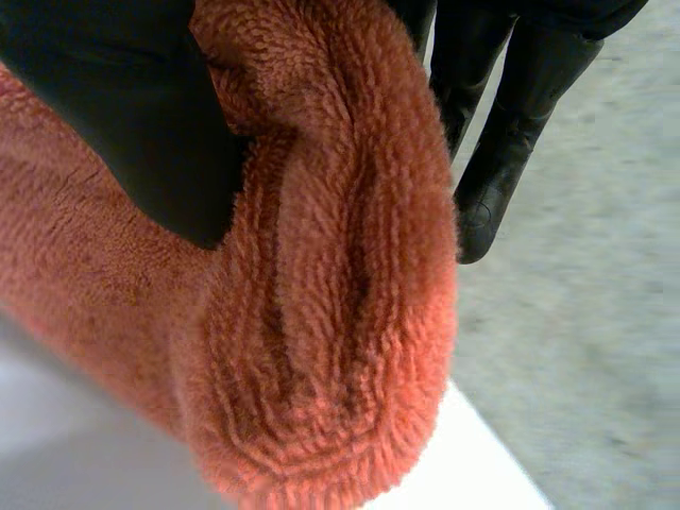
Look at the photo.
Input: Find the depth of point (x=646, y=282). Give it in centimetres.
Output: Roughly 48.0 cm from the viewpoint.
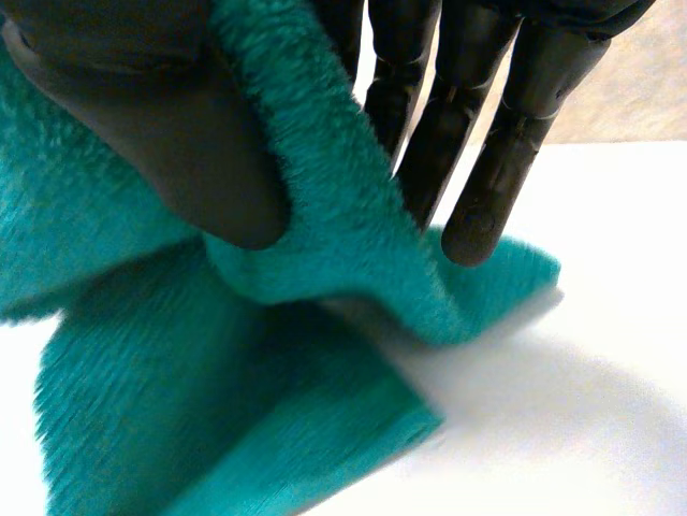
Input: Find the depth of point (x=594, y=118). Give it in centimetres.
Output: Roughly 57.3 cm from the viewpoint.
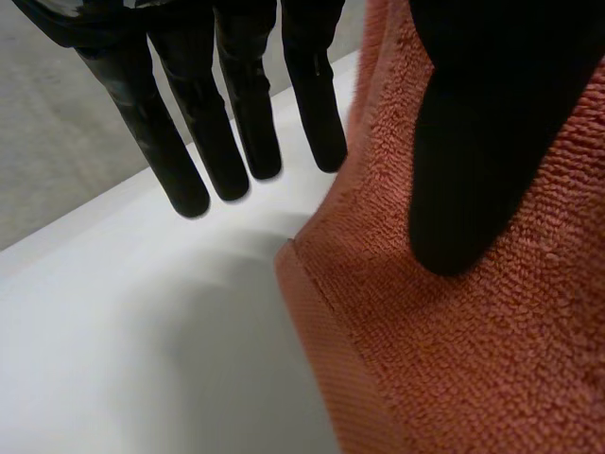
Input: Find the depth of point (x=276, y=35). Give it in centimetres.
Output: Roughly 70.0 cm from the viewpoint.
